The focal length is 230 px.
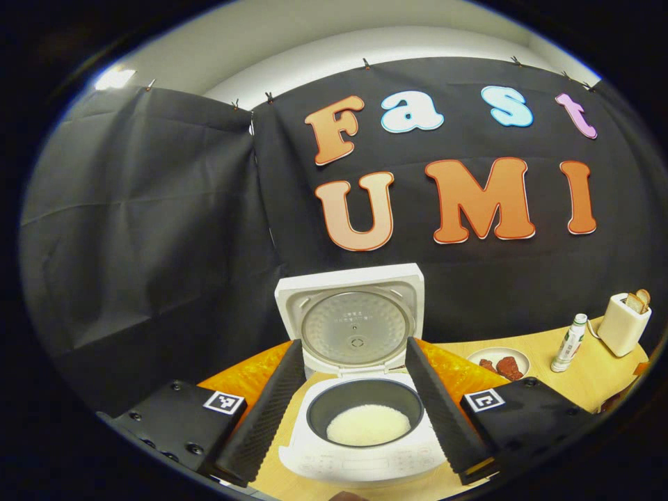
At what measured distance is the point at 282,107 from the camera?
900 mm

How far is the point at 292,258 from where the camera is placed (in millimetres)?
1036

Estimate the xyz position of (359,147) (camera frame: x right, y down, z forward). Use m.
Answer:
(0.090, -0.448, 0.767)

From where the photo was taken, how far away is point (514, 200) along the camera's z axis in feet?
1.73

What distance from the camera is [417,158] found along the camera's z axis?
0.67 metres

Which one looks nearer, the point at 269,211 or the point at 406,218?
the point at 406,218

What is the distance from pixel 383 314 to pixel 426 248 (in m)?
0.46

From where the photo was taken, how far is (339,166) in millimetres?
824

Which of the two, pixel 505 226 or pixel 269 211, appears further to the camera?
pixel 269 211

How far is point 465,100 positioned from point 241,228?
1062 millimetres

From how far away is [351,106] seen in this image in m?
0.75

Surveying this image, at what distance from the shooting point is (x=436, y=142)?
2.039ft

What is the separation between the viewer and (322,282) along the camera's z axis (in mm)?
331

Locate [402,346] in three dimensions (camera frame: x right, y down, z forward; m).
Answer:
(0.122, 0.199, 0.355)

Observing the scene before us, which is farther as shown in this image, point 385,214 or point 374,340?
point 385,214

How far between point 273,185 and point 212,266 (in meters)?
0.52

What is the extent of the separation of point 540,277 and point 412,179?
24.07 inches
